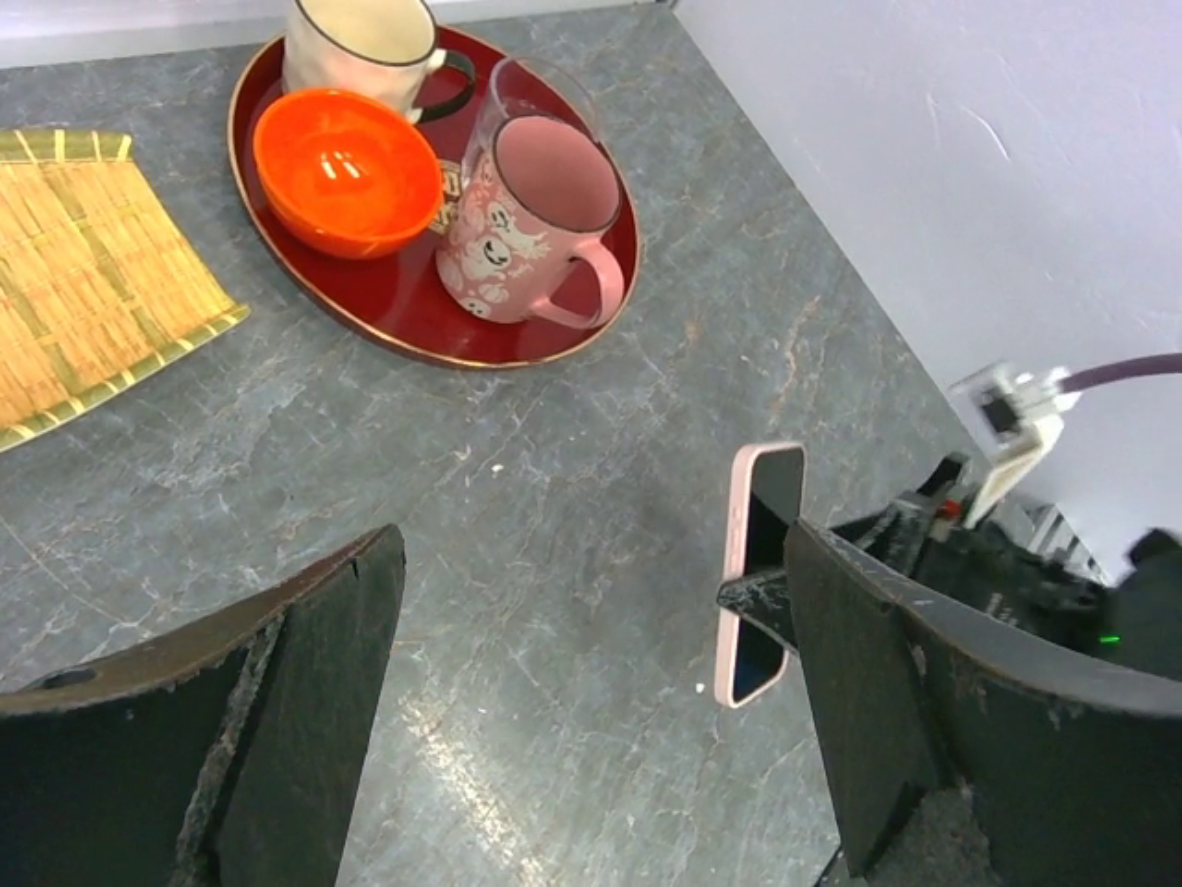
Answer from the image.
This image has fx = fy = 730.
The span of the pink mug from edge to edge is 9.7 centimeters.
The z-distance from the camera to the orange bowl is 46.5 centimeters.
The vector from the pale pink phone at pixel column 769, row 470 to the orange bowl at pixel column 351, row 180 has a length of 32.1 centimeters.
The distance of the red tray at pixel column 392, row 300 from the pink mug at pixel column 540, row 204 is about 12.7 centimeters.
